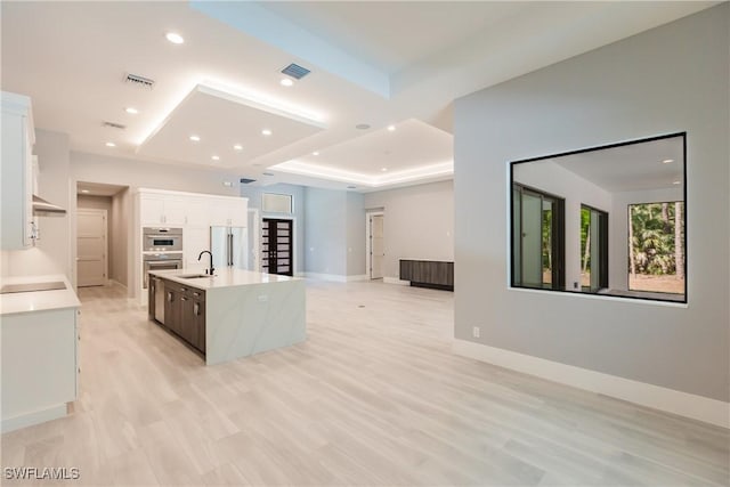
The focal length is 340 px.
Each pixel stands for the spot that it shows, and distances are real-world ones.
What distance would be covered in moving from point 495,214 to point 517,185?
14.4 inches

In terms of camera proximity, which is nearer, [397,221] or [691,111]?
[691,111]

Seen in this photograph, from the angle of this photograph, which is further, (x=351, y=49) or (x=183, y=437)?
(x=351, y=49)

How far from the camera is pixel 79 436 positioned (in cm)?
234

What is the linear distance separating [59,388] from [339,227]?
8811 millimetres

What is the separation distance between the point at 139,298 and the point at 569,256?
7405 mm

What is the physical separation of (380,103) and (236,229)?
5246 mm

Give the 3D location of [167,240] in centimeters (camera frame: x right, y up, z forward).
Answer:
(-399, 7, 696)

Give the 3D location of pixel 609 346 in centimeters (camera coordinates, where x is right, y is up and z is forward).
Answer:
(207, -87, 291)

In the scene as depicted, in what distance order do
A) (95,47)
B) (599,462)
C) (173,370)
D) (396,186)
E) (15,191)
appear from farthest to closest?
(396,186) → (173,370) → (95,47) → (15,191) → (599,462)

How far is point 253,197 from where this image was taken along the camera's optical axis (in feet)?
35.1

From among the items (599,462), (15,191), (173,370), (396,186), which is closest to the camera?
(599,462)

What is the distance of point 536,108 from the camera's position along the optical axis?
3348 millimetres

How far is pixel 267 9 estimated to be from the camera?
9.23ft

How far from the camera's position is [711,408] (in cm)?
247

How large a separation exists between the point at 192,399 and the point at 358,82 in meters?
3.35

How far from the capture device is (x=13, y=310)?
2.42 m

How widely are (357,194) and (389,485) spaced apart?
9.99 metres

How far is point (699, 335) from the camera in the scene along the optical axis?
2.52 meters

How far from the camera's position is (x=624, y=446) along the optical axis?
2211 mm

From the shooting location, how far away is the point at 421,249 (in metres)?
9.98

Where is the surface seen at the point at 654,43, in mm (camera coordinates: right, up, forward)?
(2256, 1558, 2691)

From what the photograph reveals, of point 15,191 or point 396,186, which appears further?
point 396,186
